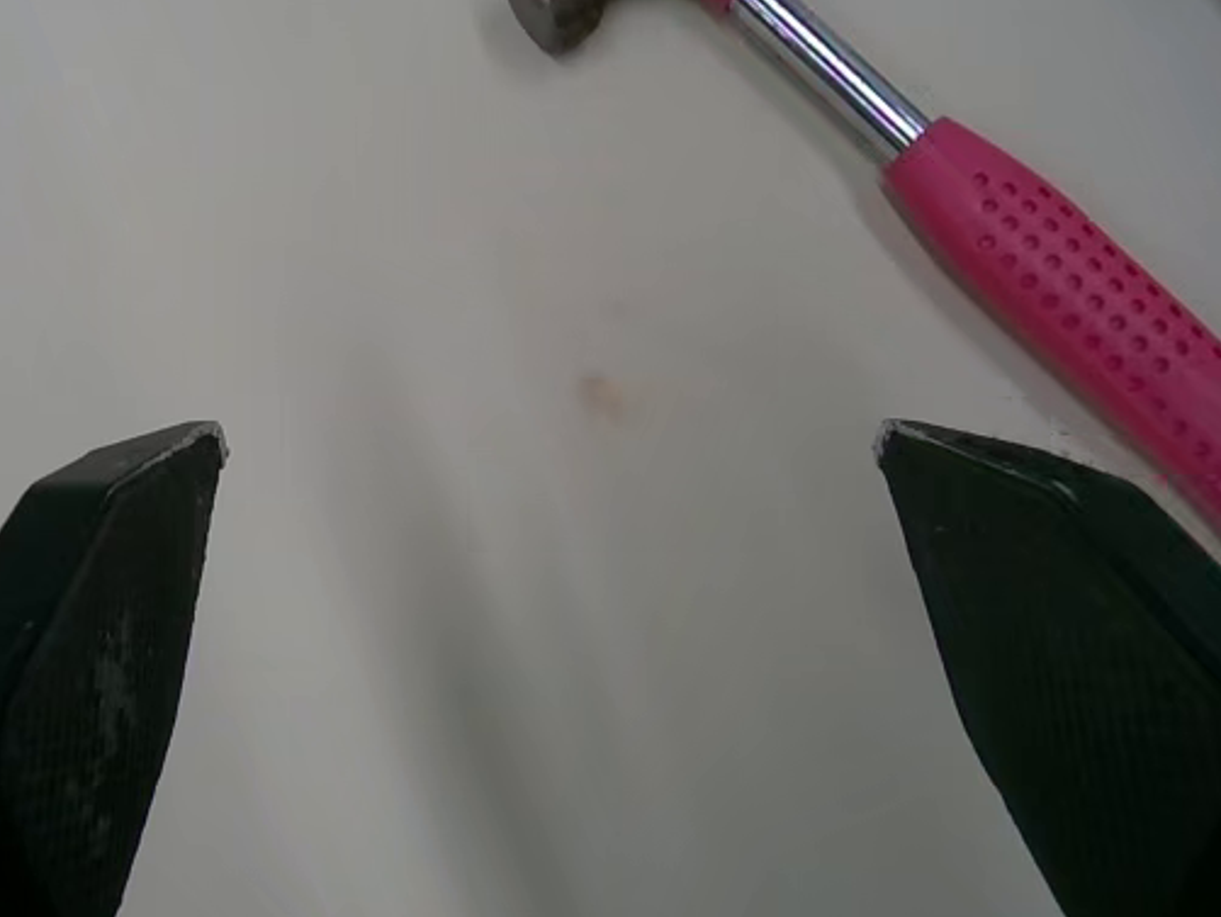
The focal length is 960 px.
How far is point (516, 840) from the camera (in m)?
0.161
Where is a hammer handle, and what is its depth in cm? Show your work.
Location: (1086, 307)
Opposite edges: (1056, 369), (1149, 273)
Apparent size = √((1149 − 1056)² + (369 − 273)²) = 134 px
Real size ≈ 2.1 cm
Distance = focal length × real size ÷ apparent size = 960 × 2.1 ÷ 134 = 15.0 cm
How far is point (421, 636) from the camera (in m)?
0.172
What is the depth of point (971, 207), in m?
0.165
